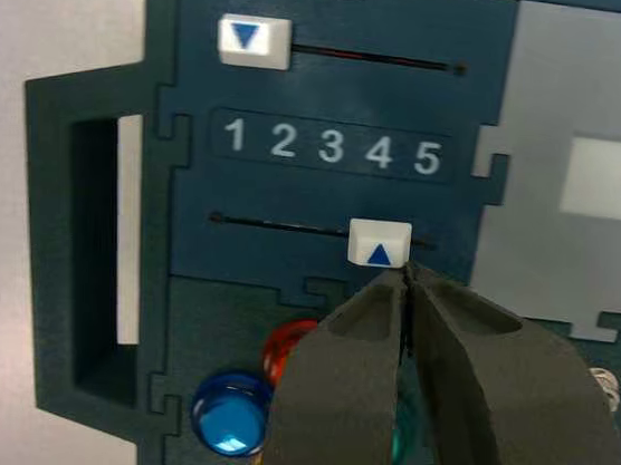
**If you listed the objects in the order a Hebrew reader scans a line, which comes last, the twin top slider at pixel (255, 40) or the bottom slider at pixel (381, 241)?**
The twin top slider

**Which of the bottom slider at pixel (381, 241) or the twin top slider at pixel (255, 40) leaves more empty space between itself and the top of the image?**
The bottom slider

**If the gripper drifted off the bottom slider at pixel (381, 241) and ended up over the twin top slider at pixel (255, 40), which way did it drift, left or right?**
Left

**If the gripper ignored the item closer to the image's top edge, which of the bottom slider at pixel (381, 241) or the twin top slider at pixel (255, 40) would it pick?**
The bottom slider

